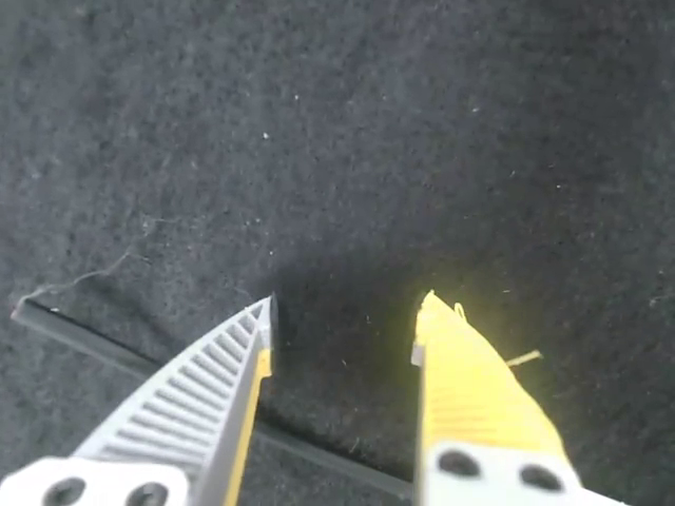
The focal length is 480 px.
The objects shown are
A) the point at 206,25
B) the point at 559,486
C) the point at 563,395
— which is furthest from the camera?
the point at 563,395

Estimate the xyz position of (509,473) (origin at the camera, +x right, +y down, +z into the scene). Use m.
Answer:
(0.027, 0.033, 0.070)

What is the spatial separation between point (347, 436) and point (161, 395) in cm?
7.3

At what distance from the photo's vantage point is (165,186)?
13.1cm

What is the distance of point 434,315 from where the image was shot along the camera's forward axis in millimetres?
112

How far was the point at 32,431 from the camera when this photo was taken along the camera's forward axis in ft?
0.47

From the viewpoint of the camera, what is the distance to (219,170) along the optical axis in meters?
0.13

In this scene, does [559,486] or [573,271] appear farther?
[573,271]

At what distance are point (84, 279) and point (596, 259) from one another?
0.476 feet

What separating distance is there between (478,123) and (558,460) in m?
0.09

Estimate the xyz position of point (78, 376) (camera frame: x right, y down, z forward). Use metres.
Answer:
(-0.072, 0.038, 0.140)

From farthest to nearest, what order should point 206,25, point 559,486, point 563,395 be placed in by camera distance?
1. point 563,395
2. point 206,25
3. point 559,486

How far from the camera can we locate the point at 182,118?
0.13 m

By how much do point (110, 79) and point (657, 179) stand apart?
0.497ft

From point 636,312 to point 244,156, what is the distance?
122 millimetres

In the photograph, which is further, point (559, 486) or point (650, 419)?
point (650, 419)

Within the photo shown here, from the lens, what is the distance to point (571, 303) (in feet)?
0.46

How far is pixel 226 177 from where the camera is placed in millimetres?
131

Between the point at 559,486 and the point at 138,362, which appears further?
the point at 138,362

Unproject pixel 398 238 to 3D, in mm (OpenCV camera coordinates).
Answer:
(20, -2, 135)

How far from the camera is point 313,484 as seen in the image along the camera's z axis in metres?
0.15

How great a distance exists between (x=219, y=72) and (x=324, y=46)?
0.03m

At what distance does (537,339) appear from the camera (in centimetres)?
14.2
